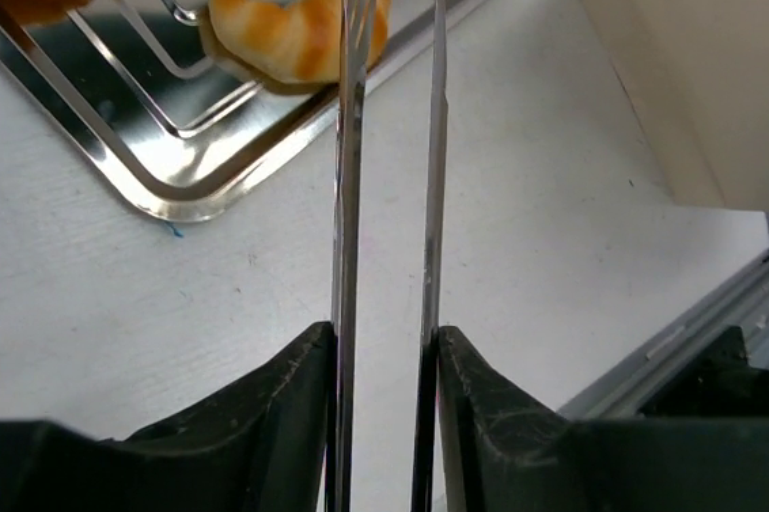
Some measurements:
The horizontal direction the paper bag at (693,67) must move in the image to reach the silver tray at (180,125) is left.
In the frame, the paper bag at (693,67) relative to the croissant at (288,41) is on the right.
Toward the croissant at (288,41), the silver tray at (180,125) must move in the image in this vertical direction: up.
